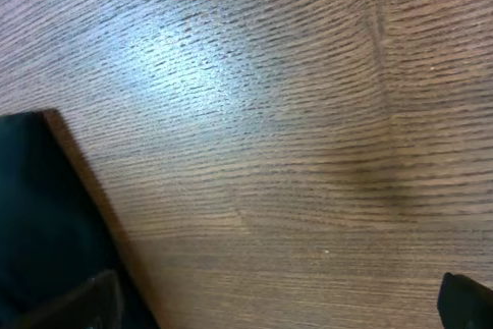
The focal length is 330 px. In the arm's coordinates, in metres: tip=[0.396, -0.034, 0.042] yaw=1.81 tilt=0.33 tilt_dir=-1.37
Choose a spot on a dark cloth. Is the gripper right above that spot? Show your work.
Dark cloth: pixel (39, 240)
Going straight down, the gripper lands at: (329, 202)
Gap right in the picture: about -0.176 m
Gap up in the picture: about -0.054 m
Picture right, in the arm's axes = (cos(yaw), sin(yaw)) = (cos(1.81), sin(1.81)) = (-0.237, 0.972)
Picture up, in the arm's axes = (-sin(yaw), cos(yaw)) = (-0.972, -0.237)
Move = gap right * picture right + gap up * picture up = -0.176 * (-0.237, 0.972) + (-0.054) * (-0.972, -0.237) = (0.094, -0.158) m
New position = tip + move = (0.396, -0.034) + (0.094, -0.158) = (0.490, -0.192) m
Length of the move = sqrt(0.094^2 + (-0.158)^2) = 0.184 m
Lined up (within 0.02 m)? 0.184 >= 0.02, so no
